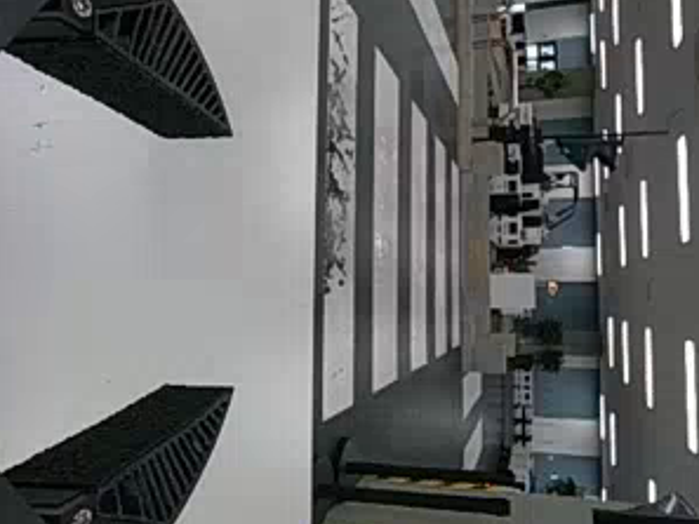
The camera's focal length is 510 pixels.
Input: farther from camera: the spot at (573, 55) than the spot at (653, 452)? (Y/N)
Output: Y.
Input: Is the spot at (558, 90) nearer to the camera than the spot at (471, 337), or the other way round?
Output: spot at (471, 337)
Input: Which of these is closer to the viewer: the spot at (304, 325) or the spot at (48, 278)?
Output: spot at (48, 278)
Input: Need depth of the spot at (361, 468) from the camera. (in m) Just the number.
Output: 2.66
